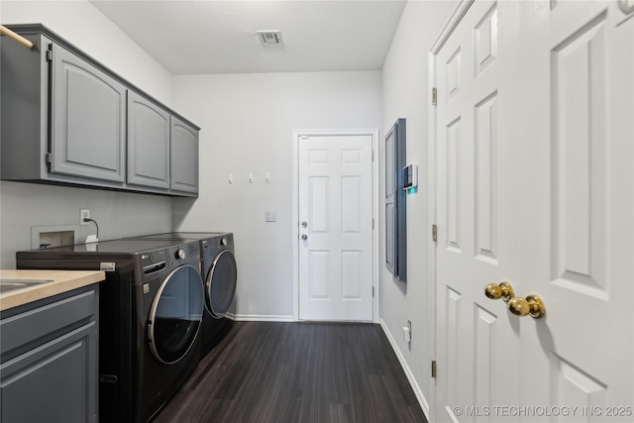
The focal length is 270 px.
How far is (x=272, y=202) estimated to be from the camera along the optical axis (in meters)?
2.88

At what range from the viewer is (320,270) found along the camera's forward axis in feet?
9.38

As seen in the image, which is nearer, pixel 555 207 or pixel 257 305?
pixel 555 207

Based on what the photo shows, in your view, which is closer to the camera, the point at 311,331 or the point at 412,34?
the point at 412,34

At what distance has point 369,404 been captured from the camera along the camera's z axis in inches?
64.2

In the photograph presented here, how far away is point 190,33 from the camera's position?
2.27 m

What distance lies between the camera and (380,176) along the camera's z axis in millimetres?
2793

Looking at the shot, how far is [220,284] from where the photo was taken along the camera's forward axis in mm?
2303

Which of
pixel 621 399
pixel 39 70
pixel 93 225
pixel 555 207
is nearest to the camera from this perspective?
pixel 621 399

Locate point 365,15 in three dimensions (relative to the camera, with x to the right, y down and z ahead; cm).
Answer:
(37, -150, 206)

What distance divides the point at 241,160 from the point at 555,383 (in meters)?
2.80

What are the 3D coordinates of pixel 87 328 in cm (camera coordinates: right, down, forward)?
(-102, 52, 120)

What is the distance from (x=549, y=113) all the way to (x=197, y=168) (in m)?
2.87

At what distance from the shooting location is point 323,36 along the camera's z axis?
229 cm

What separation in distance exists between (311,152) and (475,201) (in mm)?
2021

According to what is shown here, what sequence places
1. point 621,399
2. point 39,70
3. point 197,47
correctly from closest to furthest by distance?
1. point 621,399
2. point 39,70
3. point 197,47

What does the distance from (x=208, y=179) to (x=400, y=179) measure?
201 centimetres

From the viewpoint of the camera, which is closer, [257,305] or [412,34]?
[412,34]

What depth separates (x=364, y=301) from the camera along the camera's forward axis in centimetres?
283

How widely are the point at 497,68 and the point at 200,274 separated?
2072 millimetres

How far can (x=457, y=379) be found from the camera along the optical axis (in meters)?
1.21

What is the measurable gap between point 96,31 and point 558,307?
10.0 ft

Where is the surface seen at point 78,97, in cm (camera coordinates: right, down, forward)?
(-129, -62, 146)
